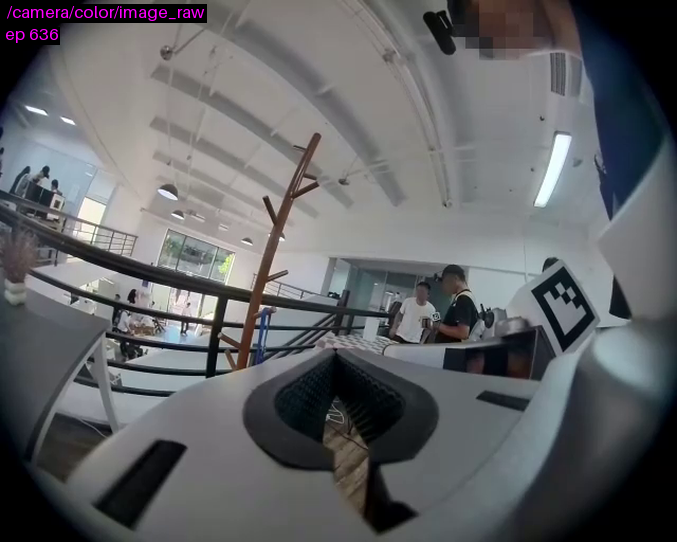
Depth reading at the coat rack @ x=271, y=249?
45 cm

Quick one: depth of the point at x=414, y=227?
329 cm

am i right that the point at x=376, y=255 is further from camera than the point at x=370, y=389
yes

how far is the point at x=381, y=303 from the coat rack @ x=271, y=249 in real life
499 cm

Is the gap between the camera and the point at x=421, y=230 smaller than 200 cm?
no

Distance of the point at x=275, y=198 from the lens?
438 cm

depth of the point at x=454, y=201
260 cm

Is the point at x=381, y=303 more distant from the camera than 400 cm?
yes

